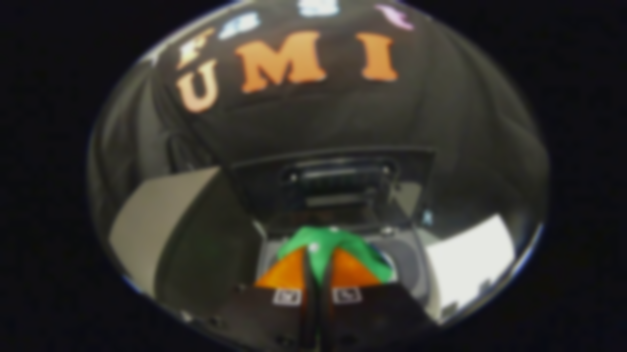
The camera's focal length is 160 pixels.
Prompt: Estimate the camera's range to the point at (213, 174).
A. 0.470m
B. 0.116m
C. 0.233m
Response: C. 0.233m

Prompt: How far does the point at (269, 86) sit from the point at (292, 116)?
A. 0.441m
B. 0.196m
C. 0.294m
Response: B. 0.196m

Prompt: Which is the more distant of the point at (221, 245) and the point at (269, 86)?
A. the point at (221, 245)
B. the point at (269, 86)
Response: B. the point at (269, 86)

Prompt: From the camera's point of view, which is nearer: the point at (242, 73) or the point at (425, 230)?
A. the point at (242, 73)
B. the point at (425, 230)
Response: A. the point at (242, 73)

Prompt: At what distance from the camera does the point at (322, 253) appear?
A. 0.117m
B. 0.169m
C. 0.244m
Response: A. 0.117m

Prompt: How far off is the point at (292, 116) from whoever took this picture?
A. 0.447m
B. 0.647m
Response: B. 0.647m

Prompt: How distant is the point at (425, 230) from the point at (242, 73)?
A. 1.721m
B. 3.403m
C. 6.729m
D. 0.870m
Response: A. 1.721m

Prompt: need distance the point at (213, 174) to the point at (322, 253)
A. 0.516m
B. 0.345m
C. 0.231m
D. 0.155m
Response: C. 0.231m

